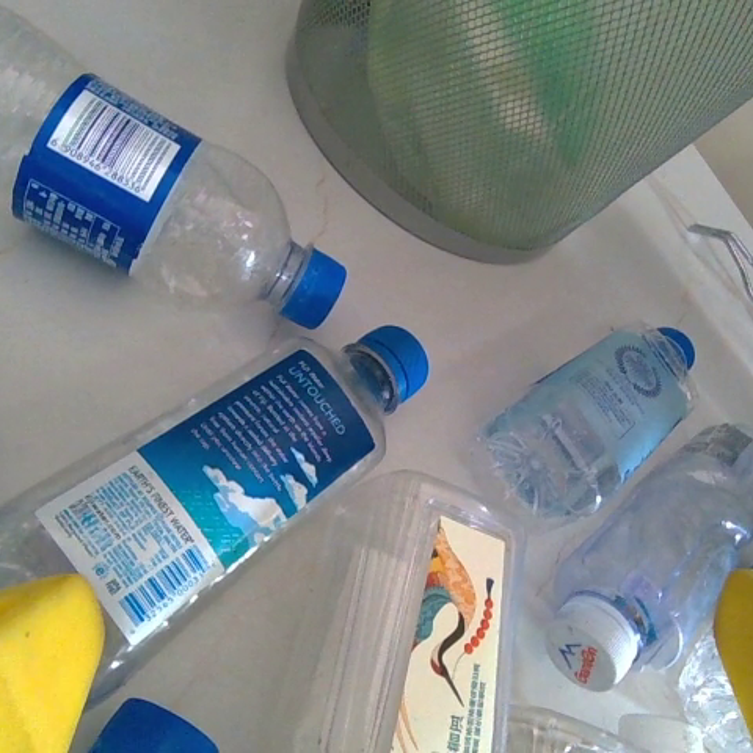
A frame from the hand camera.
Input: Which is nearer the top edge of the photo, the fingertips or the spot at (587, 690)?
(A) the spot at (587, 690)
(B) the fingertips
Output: B
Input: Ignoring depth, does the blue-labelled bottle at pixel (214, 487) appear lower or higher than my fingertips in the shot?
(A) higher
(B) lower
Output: A
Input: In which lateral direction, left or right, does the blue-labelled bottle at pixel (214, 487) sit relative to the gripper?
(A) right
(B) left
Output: B
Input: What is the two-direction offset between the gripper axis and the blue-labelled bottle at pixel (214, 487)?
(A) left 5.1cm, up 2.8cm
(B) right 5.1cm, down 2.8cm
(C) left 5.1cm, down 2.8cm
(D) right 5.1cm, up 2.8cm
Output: C
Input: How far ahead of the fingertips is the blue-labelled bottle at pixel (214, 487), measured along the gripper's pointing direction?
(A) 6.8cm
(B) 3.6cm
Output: A
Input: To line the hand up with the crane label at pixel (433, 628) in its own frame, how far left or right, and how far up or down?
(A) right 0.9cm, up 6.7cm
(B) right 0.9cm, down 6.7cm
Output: B
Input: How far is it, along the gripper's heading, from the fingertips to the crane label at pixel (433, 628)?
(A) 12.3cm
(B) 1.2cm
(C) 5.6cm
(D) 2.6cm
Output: C
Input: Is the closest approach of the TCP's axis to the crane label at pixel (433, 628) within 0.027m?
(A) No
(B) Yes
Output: A
